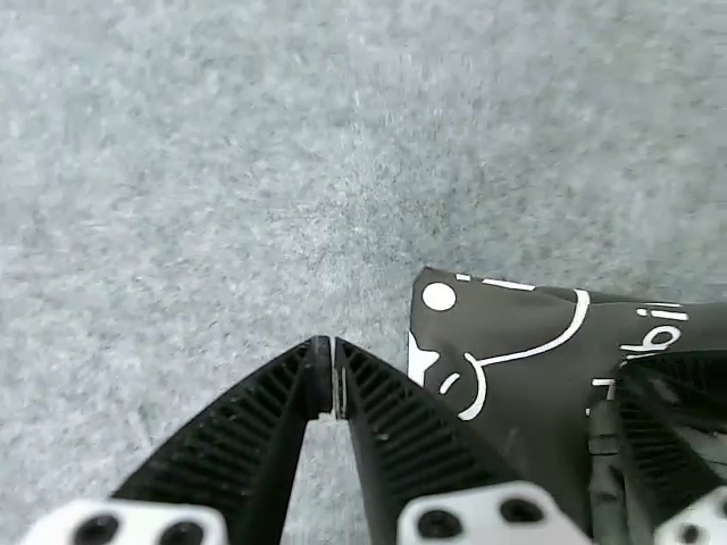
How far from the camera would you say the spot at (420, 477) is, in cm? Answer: 8.2 cm.
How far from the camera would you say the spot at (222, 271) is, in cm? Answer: 18.2 cm.
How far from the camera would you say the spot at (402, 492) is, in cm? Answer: 8.0 cm.
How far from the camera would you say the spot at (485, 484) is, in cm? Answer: 8.1 cm.
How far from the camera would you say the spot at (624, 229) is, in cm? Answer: 19.5 cm.
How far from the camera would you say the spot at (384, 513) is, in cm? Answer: 7.7 cm.
